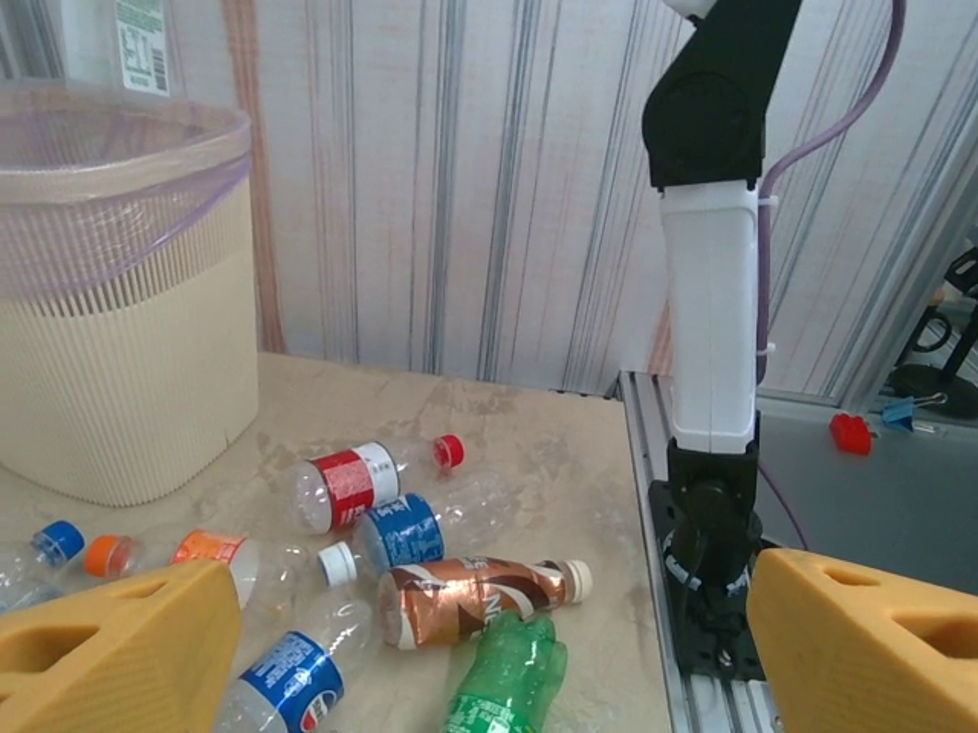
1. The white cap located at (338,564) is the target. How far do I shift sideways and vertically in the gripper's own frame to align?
Go 4.4 inches left and 10.1 inches down.
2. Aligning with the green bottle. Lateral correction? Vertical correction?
I'd say 0.6 inches right and 10.4 inches down.
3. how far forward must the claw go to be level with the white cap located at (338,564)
Close to 10.3 inches.
